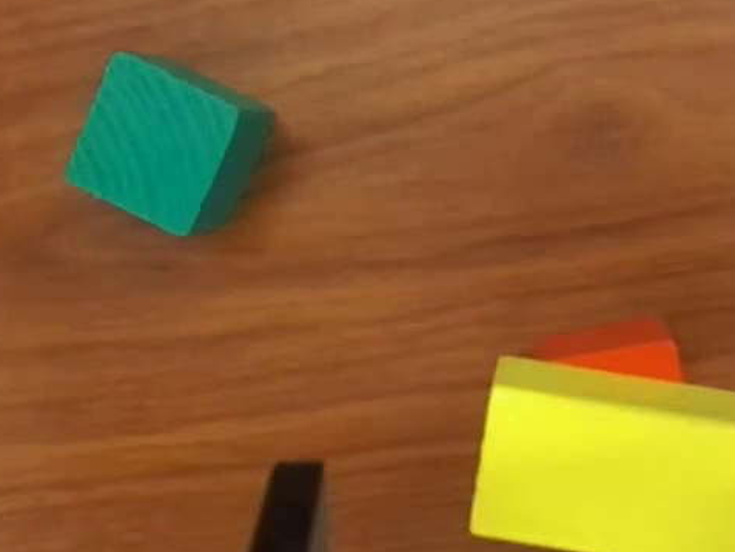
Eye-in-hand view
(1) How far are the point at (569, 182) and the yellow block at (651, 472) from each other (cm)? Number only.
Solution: 8.6
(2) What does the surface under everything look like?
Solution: Brown wood grain
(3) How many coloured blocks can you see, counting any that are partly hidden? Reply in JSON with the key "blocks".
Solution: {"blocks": 3}
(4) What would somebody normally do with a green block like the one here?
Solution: It is normally used as a toy for stacking and building.
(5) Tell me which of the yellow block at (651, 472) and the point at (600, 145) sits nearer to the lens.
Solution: yellow block at (651, 472)
